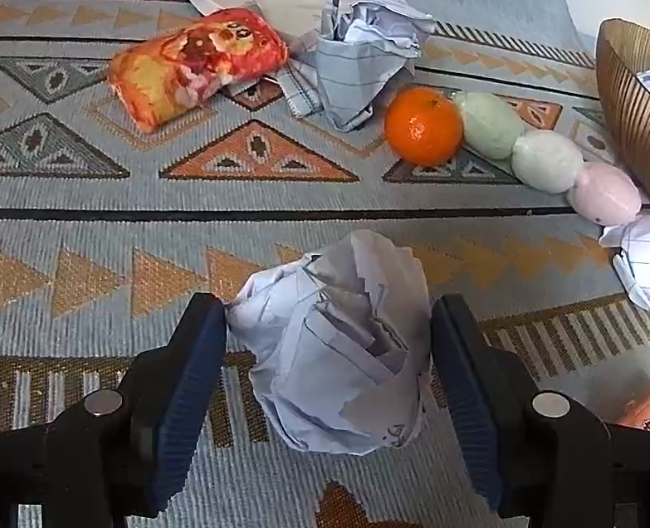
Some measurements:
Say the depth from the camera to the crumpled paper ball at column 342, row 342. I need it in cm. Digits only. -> 10.1
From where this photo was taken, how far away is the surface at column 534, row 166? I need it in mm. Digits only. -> 231
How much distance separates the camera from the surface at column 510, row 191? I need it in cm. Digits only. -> 25.1
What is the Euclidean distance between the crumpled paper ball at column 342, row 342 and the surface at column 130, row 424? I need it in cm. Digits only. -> 4.4
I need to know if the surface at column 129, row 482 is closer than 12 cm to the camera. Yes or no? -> yes
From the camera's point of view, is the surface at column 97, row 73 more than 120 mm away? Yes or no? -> yes
